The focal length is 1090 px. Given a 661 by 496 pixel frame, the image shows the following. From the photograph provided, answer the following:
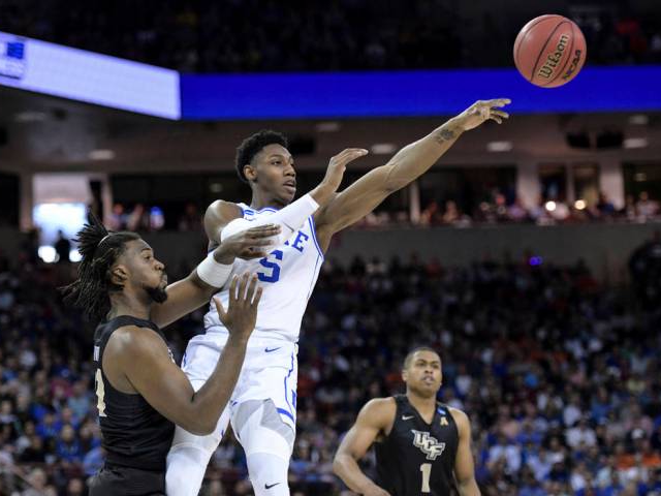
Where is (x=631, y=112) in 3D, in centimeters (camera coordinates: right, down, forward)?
(573, -258, 2073)

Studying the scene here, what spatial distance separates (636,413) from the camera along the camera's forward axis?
1646cm

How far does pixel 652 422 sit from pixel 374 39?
8.91m

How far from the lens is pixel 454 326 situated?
2024 cm

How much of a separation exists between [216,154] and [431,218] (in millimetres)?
5245

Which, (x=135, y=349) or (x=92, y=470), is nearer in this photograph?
(x=135, y=349)

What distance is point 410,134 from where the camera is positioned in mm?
23360

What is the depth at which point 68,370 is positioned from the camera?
57.0ft

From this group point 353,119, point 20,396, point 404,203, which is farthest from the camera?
point 404,203

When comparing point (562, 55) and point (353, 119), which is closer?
point (562, 55)

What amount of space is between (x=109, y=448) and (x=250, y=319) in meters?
0.96

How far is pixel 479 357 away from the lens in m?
18.8

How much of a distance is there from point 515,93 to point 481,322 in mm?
4281

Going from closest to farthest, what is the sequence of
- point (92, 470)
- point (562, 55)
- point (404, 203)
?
point (562, 55) → point (92, 470) → point (404, 203)

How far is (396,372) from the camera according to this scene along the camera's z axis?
59.8 feet

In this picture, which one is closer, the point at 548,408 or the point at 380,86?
the point at 548,408

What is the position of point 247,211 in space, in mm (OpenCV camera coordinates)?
(-438, -193, 5766)

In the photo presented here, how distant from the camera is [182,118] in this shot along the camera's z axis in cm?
1996

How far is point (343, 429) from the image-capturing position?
15819 millimetres

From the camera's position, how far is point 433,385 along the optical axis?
770cm

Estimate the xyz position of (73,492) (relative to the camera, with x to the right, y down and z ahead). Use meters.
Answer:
(-2.83, 2.69, 12.07)

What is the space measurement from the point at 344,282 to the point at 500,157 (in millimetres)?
6698

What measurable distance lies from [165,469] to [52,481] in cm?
800
